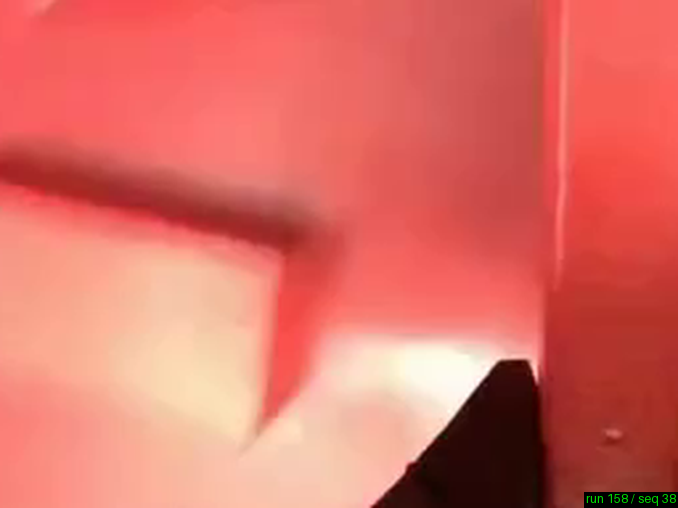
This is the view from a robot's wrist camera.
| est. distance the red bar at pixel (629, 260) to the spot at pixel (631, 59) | 1.7 cm |
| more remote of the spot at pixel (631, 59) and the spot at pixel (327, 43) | the spot at pixel (327, 43) |
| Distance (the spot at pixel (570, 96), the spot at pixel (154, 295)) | 8.9 cm |
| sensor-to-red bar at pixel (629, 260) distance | 7.2 cm |
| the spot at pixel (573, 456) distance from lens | 7.6 cm |
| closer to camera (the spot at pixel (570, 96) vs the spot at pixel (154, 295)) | the spot at pixel (570, 96) |
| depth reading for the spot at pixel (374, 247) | 14.6 cm |
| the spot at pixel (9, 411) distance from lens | 17.7 cm |
